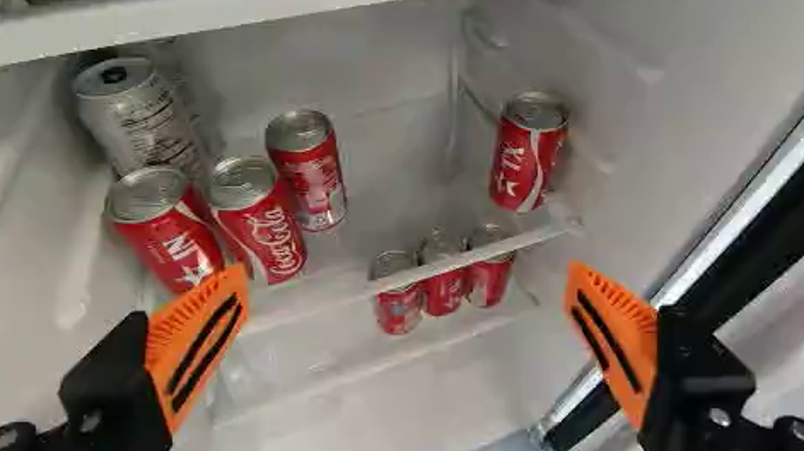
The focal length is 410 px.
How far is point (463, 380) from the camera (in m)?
0.641
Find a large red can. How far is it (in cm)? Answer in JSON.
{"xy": [446, 289], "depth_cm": 46.1}
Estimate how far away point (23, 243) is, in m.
0.225
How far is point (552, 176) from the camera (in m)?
0.410
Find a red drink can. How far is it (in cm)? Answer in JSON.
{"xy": [248, 195], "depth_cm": 28.5}
